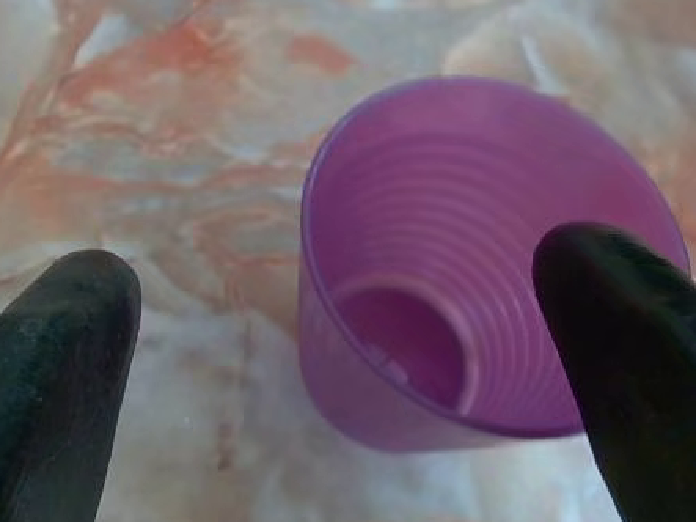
Can you tell how far pixel 629,73 is from the camera? I need it in millimeters. Number only. 277
Which one is farther, camera-wise: the purple cup at 481,258 or pixel 16,172? pixel 16,172
In this picture, how far from the camera is pixel 286,502? I need it in millimeters. Number only. 176
